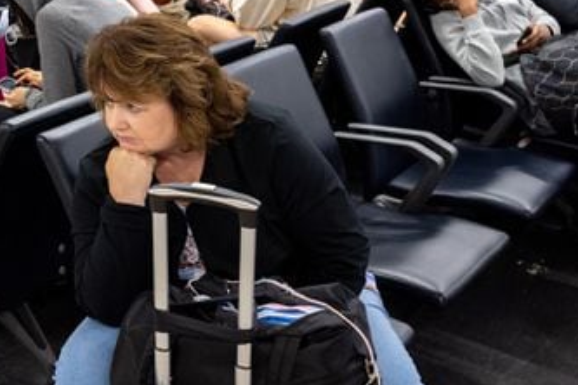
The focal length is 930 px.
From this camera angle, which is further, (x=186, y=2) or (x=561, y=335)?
(x=186, y=2)

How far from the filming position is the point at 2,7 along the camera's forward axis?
4365 millimetres

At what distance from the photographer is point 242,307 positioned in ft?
4.44

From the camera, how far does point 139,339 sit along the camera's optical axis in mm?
1457

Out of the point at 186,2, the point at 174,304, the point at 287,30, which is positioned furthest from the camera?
the point at 186,2

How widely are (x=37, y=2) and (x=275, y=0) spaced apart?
2.81ft

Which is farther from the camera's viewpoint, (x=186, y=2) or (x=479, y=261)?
(x=186, y=2)

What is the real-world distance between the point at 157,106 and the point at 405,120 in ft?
4.90

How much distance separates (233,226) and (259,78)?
31.6 inches

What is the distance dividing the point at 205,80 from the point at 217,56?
760 millimetres

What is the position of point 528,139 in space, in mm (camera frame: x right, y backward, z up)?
(834, -3364, 189)

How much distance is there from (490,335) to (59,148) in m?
1.49

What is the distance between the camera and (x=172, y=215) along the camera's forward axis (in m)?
1.56

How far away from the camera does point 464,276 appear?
2.27 metres

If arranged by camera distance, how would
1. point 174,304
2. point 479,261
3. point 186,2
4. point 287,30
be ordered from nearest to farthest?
1. point 174,304
2. point 479,261
3. point 287,30
4. point 186,2

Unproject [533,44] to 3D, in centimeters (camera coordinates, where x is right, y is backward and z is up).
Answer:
(82, -324, 51)

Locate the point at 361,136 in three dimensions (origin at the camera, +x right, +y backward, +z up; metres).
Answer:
(0.20, -2.67, 0.16)

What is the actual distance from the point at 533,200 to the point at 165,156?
1.35 meters

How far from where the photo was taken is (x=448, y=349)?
8.98 feet

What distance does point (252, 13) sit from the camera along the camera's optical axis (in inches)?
135

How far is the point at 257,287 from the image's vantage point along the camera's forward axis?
62.7 inches

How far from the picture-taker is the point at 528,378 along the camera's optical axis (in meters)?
2.63
